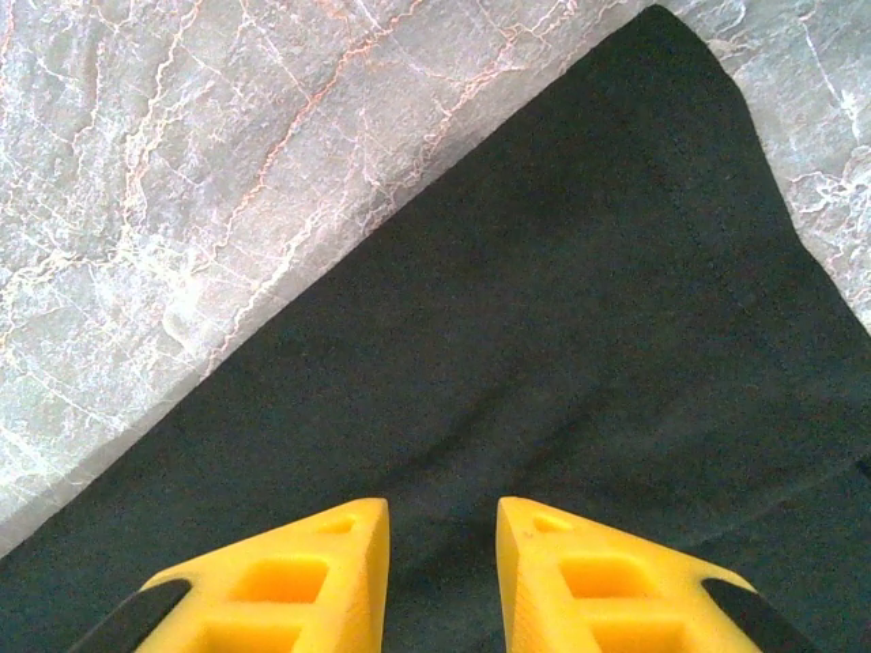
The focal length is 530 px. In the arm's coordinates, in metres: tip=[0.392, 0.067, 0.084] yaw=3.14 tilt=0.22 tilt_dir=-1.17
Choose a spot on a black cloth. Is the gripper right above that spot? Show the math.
Black cloth: pixel (594, 327)
Where the gripper would land: (460, 398)
Offset right in the picture ≈ 0.035 m
Offset up in the picture ≈ 0.021 m
Picture right, in the arm's axes = (cos(yaw), sin(yaw)) = (cos(3.14), sin(3.14)) = (-1.000, 0.002)
Picture up, in the arm's axes = (-sin(yaw), cos(yaw)) = (-0.002, -1.000)
Move = offset right · picture right + offset up · picture up = 0.035 · (-1.000, 0.002) + 0.021 · (-0.002, -1.000) = (-0.035, -0.021) m
Goal = tip + move = (0.392, 0.067) + (-0.035, -0.021) = (0.357, 0.046) m
Length of the move = √((-0.035)² + (-0.021)²) = 0.041 m
Lined up (within 0.02 m)? 0.041 ≥ 0.02, so no
